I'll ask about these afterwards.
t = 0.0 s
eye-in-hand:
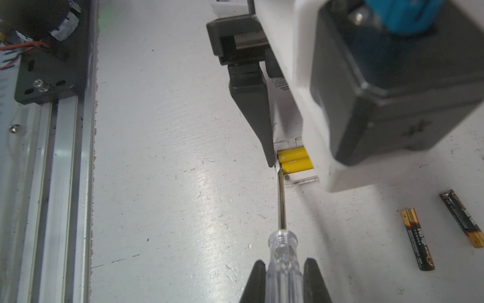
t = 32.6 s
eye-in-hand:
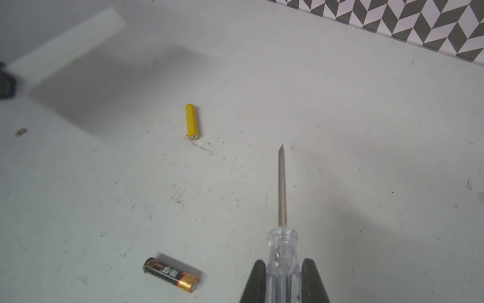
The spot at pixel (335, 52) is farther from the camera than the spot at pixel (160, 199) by 0.076 m.
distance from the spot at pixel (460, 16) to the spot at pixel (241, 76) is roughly 0.310 m
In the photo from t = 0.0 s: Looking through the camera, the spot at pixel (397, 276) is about 0.131 m away.
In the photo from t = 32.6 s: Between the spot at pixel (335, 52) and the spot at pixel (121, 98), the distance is 0.299 m.
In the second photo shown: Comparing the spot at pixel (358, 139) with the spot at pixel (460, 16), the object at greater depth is the spot at pixel (460, 16).
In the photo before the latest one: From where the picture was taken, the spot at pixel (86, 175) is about 0.228 m away.
